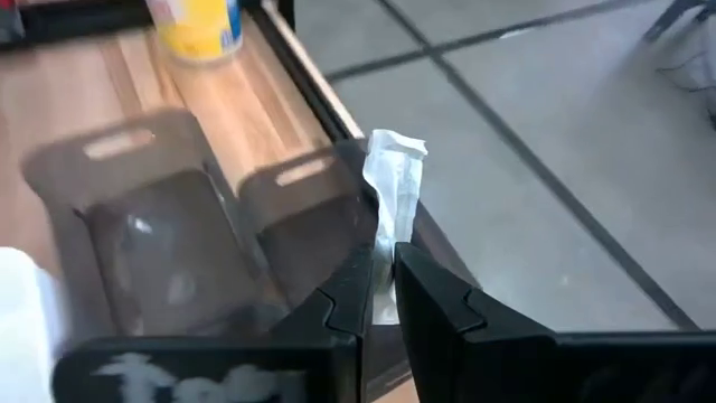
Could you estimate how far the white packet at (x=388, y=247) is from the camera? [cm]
10.9 cm, roughly.

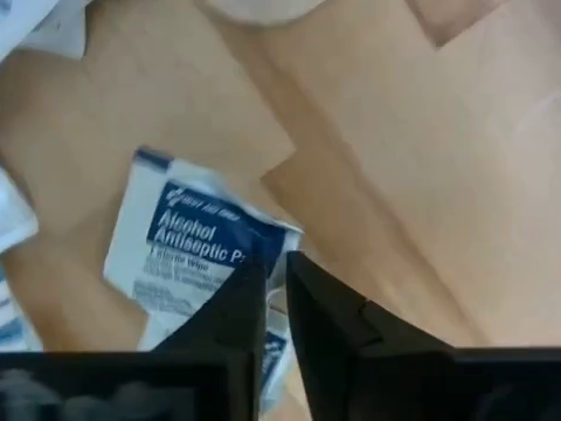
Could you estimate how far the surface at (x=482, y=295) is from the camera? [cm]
11.4 cm, roughly.

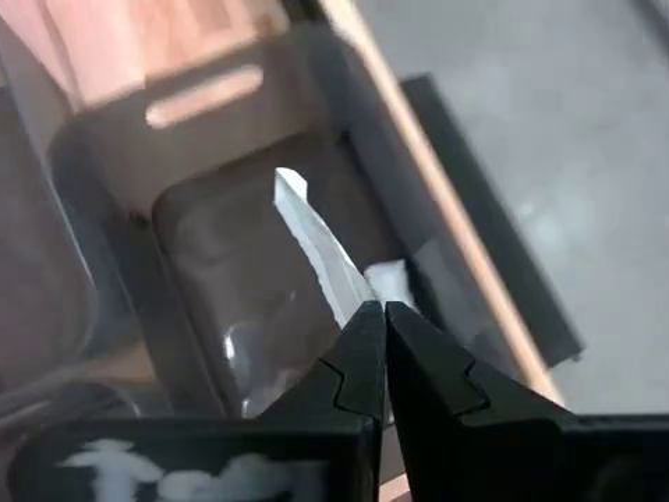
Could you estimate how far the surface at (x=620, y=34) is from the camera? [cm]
127.8 cm, roughly.

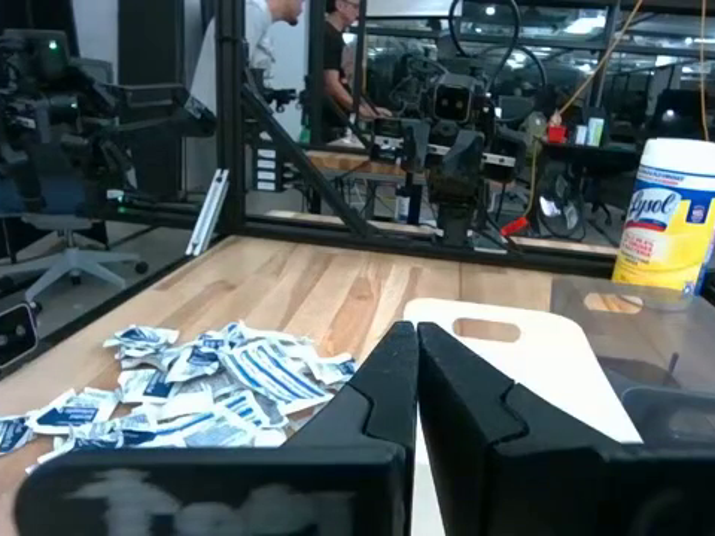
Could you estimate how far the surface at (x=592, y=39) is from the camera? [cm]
389.3 cm, roughly.

